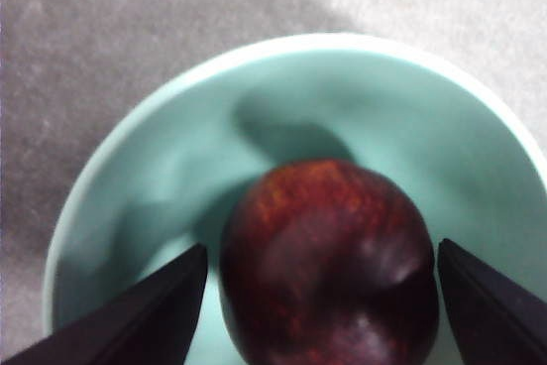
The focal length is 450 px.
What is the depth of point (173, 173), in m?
0.128
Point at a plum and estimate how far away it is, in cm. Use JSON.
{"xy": [330, 272], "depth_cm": 9.8}
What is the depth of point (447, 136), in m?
0.129
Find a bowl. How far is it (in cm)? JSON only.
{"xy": [149, 166], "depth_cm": 11.4}
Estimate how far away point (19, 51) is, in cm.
13.7
